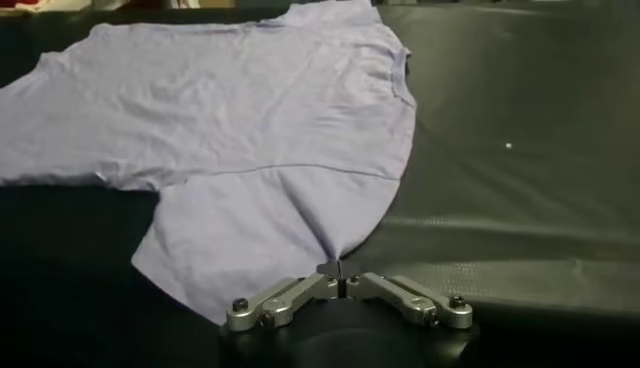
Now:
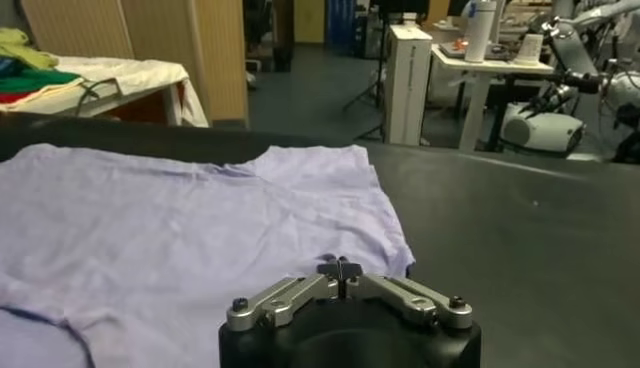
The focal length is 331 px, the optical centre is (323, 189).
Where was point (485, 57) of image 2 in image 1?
out of view
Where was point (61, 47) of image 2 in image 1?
out of view
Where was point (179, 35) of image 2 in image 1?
out of view
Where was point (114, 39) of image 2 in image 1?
out of view
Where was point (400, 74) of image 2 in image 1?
out of view
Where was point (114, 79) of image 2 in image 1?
out of view
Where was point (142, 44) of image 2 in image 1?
out of view
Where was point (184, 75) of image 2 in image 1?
out of view
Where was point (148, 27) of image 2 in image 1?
out of view
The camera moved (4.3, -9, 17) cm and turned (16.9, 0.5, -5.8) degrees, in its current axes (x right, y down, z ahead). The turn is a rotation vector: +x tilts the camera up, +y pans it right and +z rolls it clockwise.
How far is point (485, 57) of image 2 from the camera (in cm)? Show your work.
Match in image 1: out of view, so can't triangulate
Depth ~ 126.5 cm
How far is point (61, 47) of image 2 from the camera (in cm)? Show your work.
Match in image 1: out of view, so can't triangulate
Depth ~ 197.7 cm
